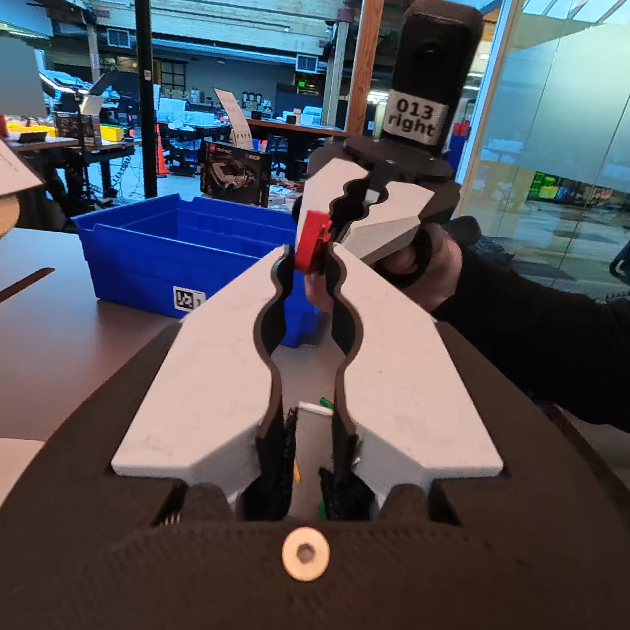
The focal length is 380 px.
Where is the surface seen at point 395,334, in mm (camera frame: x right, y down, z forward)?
(19, 4, 92)

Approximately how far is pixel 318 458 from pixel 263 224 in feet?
1.255

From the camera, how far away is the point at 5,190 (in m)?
0.233

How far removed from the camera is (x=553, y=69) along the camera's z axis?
2781mm

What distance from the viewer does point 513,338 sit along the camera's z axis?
1.169 feet

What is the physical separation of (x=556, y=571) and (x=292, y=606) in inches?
1.39

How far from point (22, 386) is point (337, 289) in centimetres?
34.6

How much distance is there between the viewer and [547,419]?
0.073 meters

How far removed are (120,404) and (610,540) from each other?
0.082 m

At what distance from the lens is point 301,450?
308 mm

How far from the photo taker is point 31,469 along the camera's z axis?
6.4 cm

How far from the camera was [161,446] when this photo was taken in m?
0.068

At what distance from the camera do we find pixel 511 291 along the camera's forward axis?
1.154ft

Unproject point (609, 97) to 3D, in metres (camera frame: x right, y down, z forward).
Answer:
(1.776, -1.323, 2.261)
